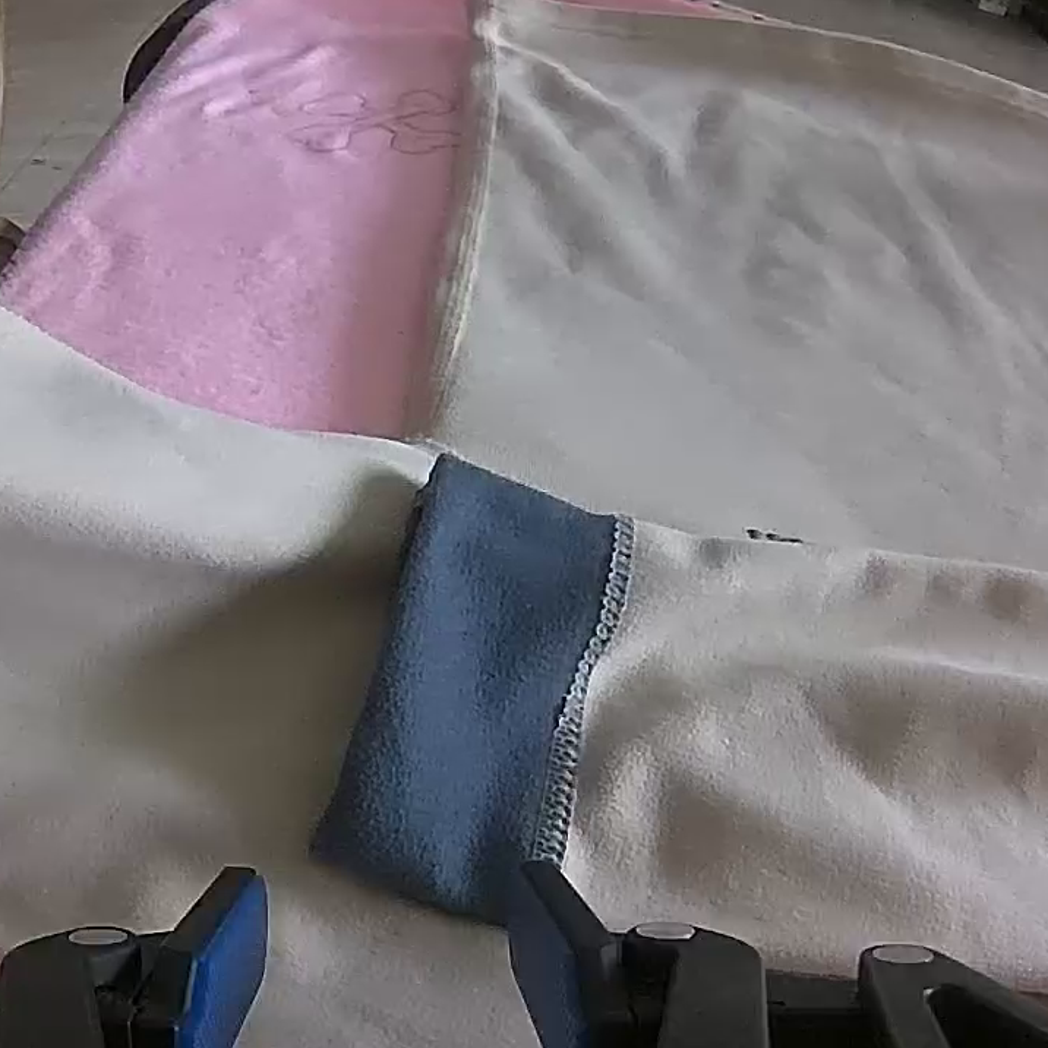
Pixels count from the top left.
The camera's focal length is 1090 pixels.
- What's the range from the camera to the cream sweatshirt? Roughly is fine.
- 328 mm.
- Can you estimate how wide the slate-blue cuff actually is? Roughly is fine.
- 39 mm.
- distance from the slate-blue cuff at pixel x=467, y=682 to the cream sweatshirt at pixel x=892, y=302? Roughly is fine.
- 234 mm.
